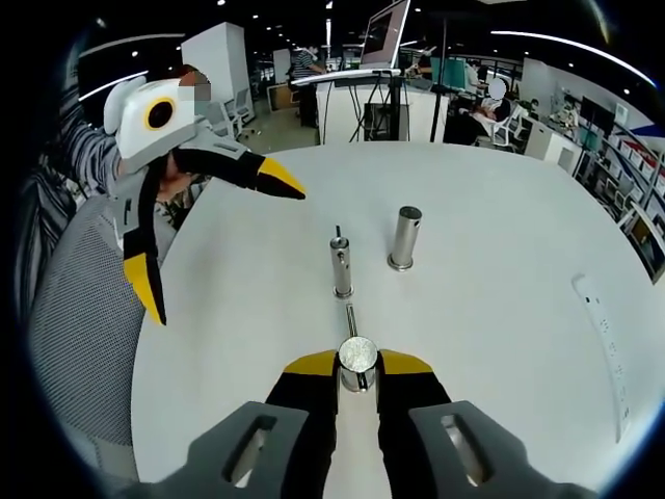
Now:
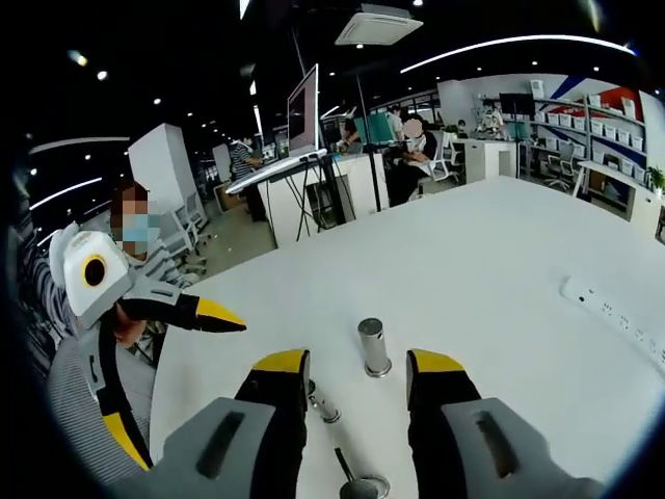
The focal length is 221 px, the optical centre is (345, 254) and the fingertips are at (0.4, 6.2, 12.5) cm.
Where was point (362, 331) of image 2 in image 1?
[402, 214]
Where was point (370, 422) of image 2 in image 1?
[378, 308]
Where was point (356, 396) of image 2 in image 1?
[373, 281]
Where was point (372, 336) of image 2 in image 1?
[410, 220]
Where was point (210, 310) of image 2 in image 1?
[274, 170]
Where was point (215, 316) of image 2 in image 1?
[277, 177]
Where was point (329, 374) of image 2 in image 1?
[354, 253]
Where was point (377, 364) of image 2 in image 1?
[400, 258]
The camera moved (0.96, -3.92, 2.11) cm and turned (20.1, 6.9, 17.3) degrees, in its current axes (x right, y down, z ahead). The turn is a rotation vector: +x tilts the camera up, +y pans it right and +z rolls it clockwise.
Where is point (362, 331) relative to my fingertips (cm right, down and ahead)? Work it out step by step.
Same point in image 1: (402, 214)
Lens distortion: too large to triangulate
Estimated depth ≈ 16.1 cm
Right of the camera ≈ 1.3 cm
Down from the camera ≈ 5.9 cm
Offset = (right, down, depth) - fingertips = (1.3, 5.9, 16.1) - (0.4, 6.2, 12.5) = (0.9, -0.3, 3.6) cm
Between the fingers? no
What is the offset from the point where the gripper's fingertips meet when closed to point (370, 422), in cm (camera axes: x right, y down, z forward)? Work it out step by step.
Same point in image 1: (378, 308)
Lens distortion: too large to triangulate
Estimated depth ≈ 14.5 cm
Right of the camera ≈ 2.1 cm
Down from the camera ≈ 14.2 cm
Offset = (right, down, depth) - fingertips = (2.1, 14.2, 14.5) - (0.4, 6.2, 12.5) = (1.7, 8.0, 2.0) cm
Between the fingers? no
